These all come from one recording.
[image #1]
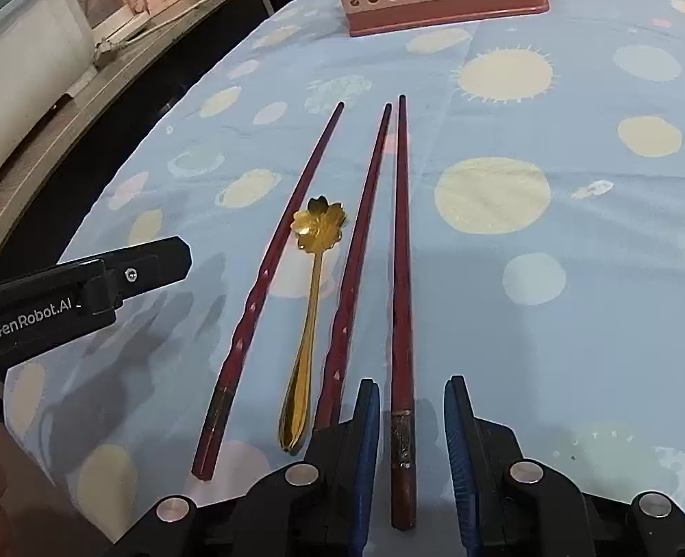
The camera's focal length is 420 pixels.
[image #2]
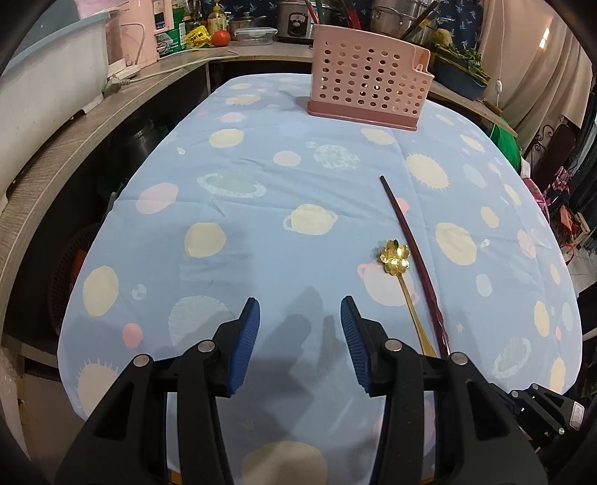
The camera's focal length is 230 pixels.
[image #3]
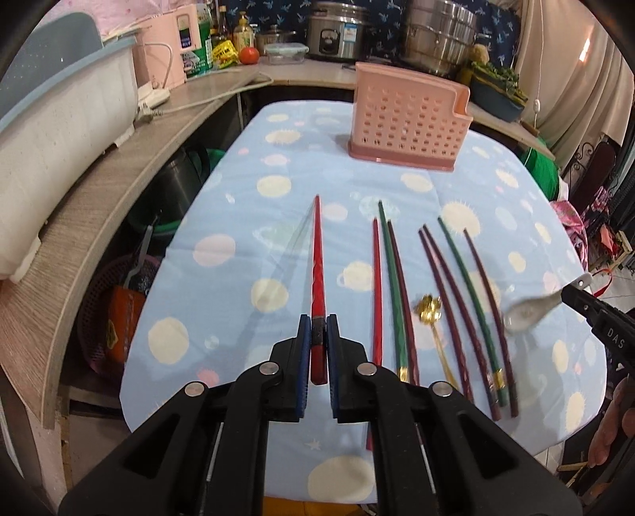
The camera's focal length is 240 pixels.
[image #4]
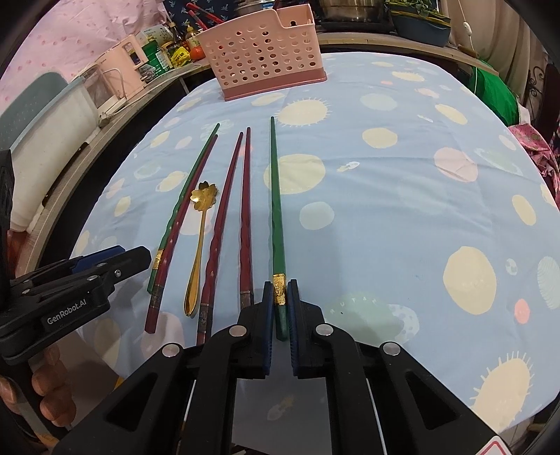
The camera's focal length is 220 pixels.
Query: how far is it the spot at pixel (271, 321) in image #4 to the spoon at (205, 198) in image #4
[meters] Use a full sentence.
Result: The Euclidean distance from the spot at pixel (271, 321) in image #4 to the spoon at (205, 198) in image #4 measures 0.132m.
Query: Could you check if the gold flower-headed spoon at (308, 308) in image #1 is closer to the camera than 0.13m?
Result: no
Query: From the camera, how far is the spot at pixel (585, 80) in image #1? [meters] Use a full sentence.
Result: The spot at pixel (585, 80) in image #1 is at a depth of 0.203m.
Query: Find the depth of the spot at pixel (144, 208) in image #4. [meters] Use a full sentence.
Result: The spot at pixel (144, 208) in image #4 appears at a camera distance of 0.216m.
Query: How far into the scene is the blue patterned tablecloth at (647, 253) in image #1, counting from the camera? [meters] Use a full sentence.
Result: From where the picture was taken, the blue patterned tablecloth at (647, 253) in image #1 is about 0.134m away.
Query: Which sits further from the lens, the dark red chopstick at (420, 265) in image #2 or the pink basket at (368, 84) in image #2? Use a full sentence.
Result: Of the pink basket at (368, 84) in image #2 and the dark red chopstick at (420, 265) in image #2, the one sitting further away is the pink basket.
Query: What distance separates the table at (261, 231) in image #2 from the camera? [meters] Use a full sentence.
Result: The table at (261, 231) in image #2 has a depth from the camera of 0.180m.
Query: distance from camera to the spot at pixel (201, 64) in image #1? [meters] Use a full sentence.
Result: The depth at the spot at pixel (201, 64) in image #1 is 0.643m.
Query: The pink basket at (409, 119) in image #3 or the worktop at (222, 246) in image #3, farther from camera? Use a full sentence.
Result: Ranking the pink basket at (409, 119) in image #3 and the worktop at (222, 246) in image #3 by depth, the farther comes out as the pink basket.
